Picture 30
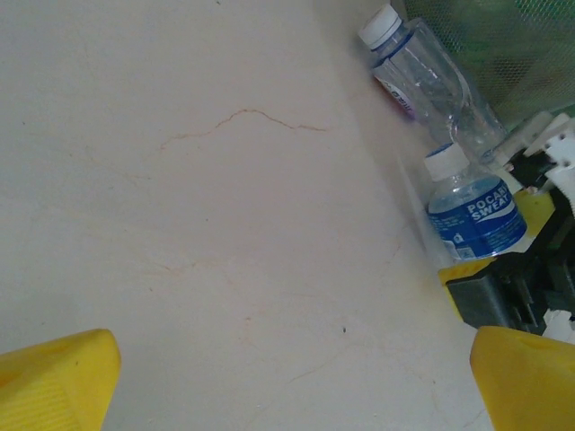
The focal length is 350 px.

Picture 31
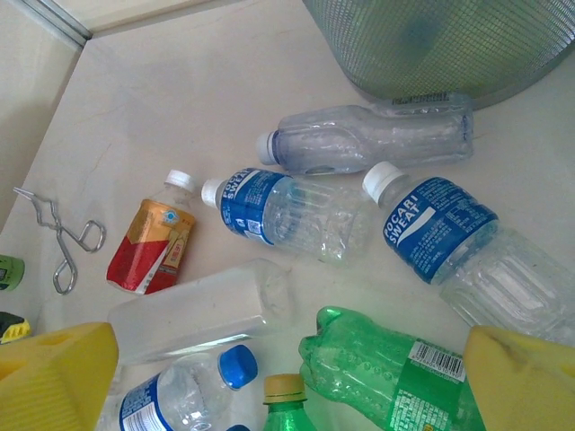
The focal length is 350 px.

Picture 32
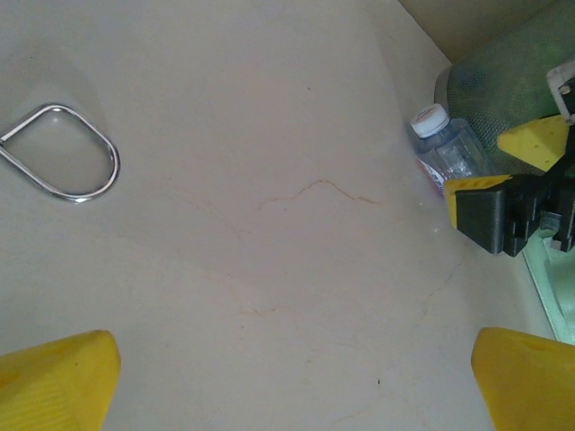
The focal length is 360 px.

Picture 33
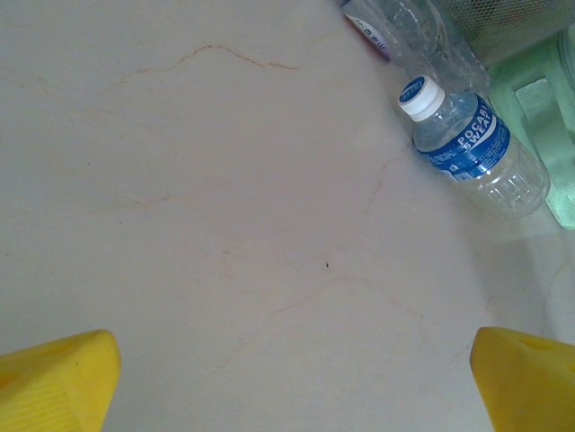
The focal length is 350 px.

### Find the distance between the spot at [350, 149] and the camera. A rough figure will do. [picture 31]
29 cm.

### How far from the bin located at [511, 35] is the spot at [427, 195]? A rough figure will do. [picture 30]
15 cm.

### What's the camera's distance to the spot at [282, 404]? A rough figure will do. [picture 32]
21 cm.

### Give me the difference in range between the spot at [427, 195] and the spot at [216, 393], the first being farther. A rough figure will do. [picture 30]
14 cm.

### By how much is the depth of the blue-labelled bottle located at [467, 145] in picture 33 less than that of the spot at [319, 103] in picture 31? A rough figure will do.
9 cm.

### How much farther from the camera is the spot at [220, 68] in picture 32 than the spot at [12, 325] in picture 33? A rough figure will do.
10 cm.

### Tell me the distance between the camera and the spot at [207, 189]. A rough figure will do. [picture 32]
21 cm.

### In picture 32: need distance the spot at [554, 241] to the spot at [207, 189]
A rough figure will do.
25 cm.

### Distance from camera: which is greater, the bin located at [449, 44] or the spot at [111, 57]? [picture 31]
The spot at [111, 57].

